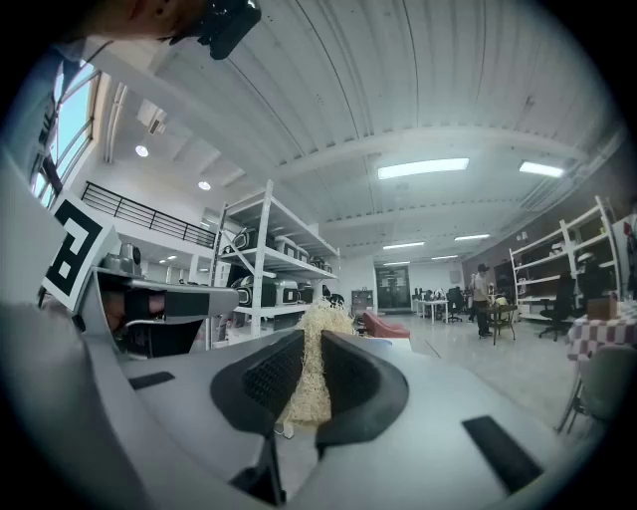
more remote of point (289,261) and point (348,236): Point (348,236)
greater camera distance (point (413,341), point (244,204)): Point (413,341)
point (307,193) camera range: 8.9 ft
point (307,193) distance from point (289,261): 6.2 ft
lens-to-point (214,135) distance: 4.2 ft
